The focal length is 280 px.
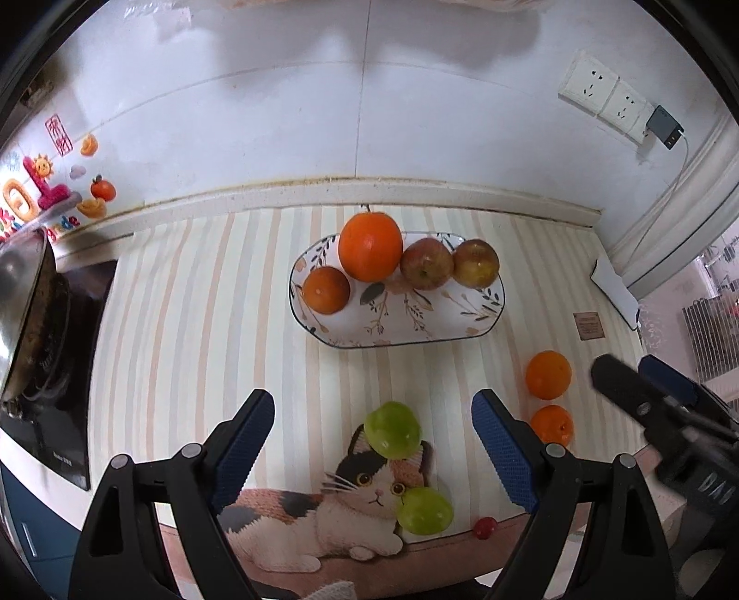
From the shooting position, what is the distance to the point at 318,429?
0.293m

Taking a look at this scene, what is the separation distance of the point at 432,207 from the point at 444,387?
0.968 feet

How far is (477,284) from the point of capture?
34.0 centimetres

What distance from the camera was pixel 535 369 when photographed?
12.10 inches

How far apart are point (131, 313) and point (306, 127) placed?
1.227ft

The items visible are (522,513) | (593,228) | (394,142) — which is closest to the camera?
(522,513)

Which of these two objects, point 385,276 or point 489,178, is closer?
point 385,276

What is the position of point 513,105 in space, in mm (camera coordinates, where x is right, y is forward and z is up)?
(193, 272, 282)

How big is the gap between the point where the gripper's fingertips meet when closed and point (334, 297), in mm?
183

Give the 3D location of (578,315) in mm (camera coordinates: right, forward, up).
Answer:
(352, 387, -4)

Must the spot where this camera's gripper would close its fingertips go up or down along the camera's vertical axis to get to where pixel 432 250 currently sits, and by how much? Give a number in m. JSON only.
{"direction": "up", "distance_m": 0.108}

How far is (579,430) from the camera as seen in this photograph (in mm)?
307

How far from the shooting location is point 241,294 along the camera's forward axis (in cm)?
35.1

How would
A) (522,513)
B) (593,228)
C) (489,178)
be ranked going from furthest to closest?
(593,228)
(489,178)
(522,513)

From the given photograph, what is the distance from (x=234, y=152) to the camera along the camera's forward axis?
31.7cm

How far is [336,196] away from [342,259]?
0.150 metres

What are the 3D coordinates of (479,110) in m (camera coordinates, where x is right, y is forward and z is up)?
(0.145, 0.286, 0.272)

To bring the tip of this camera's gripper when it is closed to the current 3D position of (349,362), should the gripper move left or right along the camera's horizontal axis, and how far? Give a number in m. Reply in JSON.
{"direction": "left", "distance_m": 0.025}

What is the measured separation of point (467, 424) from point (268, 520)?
0.259 m

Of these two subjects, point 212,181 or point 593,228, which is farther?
point 593,228

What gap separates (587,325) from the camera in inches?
15.02

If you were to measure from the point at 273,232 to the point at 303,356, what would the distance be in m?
0.199

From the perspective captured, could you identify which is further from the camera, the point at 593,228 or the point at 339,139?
the point at 593,228

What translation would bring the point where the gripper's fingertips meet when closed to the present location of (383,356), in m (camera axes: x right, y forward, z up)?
(0.014, 0.204, -0.016)

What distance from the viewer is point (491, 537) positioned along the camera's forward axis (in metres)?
0.244

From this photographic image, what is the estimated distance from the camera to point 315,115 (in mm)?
288

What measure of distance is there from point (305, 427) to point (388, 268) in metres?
0.204
